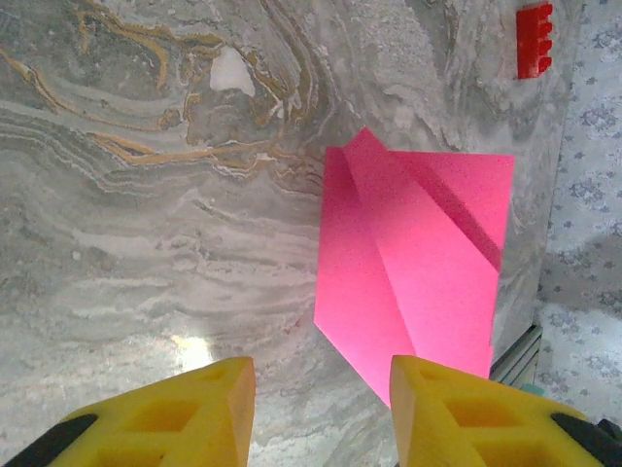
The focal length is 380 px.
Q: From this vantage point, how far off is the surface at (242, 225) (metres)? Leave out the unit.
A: 0.170
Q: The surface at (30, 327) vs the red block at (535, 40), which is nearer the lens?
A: surface at (30, 327)
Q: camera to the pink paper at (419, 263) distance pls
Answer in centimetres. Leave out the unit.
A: 18.4
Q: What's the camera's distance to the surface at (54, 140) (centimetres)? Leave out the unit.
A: 11.4
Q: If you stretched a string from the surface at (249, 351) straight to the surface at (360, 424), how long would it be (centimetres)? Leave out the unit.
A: 13.6
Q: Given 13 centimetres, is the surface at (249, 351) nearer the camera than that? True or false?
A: false
